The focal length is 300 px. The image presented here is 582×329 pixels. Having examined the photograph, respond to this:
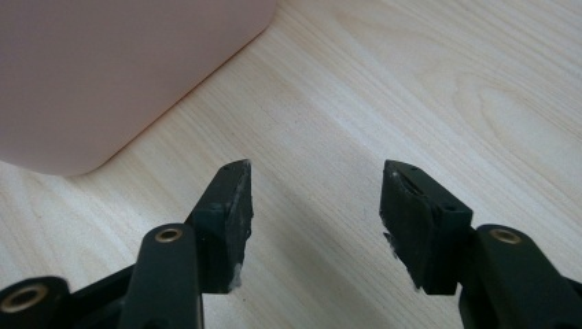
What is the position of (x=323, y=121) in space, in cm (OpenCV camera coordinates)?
(1.6, -2.1, 15.0)

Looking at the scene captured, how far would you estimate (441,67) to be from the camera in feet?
0.524

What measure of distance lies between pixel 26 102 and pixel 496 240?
5.42 inches

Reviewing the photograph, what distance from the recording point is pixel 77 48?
95 millimetres

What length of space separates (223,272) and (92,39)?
0.282 ft

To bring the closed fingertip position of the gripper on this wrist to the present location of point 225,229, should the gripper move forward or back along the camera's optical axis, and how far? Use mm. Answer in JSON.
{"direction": "back", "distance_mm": 41}

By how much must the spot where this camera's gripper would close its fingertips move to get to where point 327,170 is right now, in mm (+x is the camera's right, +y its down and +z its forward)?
(9, -3, 29)

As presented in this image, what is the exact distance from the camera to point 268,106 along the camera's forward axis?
0.152 metres

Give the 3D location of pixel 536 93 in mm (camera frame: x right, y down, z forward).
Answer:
(128, -37, 155)

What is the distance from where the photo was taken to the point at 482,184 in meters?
0.139

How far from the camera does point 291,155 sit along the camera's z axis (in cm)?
14.4

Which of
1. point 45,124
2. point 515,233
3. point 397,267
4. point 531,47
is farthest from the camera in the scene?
point 531,47

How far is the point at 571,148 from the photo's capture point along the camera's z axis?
145 mm

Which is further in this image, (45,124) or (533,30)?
(533,30)

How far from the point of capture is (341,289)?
0.125m

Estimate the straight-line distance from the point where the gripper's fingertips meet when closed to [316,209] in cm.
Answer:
2.7

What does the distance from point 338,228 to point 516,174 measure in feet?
0.295

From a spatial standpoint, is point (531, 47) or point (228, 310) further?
point (531, 47)

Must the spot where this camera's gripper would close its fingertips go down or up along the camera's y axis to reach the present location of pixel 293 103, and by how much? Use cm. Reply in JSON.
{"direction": "up", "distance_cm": 3.8}

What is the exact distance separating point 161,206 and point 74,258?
0.138 feet

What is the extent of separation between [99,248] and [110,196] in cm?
2.3

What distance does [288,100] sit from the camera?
0.502ft

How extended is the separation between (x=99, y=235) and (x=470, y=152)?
177 mm

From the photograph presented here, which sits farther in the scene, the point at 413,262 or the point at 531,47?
the point at 531,47

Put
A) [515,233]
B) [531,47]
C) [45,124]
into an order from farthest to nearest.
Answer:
[531,47], [45,124], [515,233]

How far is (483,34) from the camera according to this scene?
6.57 inches

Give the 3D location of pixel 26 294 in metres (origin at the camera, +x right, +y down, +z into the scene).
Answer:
(-0.047, 0.023, 0.053)
